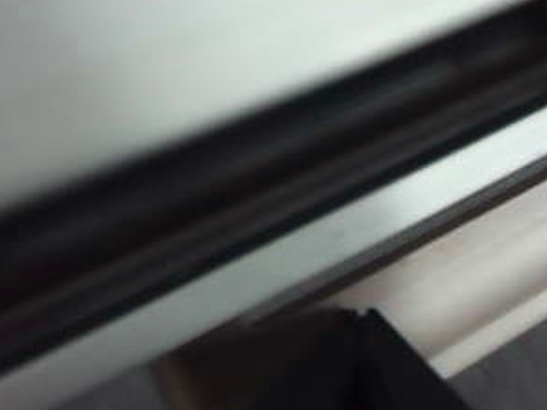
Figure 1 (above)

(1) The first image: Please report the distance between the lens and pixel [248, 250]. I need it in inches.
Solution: 4.3 in
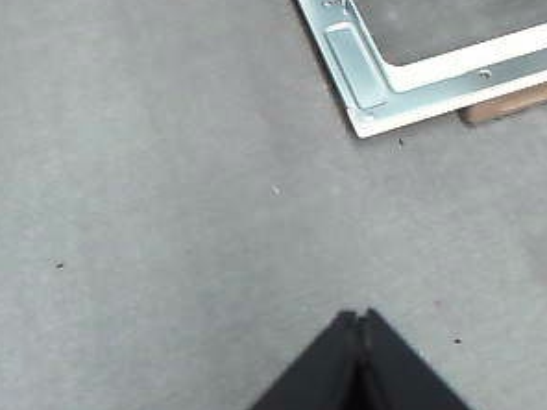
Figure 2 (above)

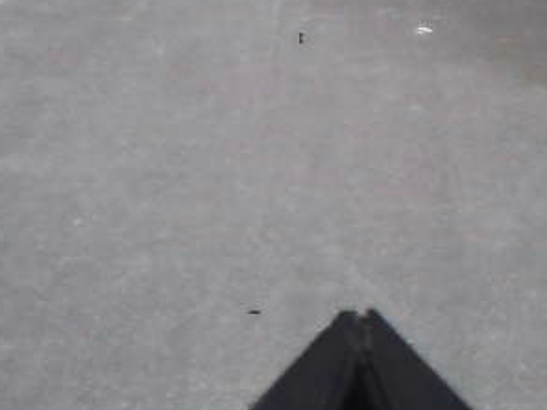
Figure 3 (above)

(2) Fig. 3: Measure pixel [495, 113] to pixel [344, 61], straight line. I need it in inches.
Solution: 4.0 in
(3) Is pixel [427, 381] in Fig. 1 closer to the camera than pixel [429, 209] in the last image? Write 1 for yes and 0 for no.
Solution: 1
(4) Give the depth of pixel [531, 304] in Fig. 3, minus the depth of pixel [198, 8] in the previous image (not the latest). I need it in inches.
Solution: -11.5 in
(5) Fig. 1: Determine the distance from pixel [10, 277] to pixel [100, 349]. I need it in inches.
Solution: 3.1 in
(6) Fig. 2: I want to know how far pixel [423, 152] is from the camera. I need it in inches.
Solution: 20.4 in
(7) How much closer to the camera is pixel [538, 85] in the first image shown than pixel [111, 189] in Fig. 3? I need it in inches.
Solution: 9.6 in
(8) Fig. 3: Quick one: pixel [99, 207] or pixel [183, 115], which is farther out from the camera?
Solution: Pixel [183, 115]
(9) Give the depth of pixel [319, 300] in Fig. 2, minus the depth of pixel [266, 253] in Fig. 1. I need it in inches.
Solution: 14.7 in
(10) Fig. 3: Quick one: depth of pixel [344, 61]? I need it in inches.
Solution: 18.9 in
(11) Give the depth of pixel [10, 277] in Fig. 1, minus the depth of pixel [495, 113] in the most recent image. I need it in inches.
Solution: -9.8 in
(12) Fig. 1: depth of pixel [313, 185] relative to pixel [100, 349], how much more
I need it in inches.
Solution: 1.6 in
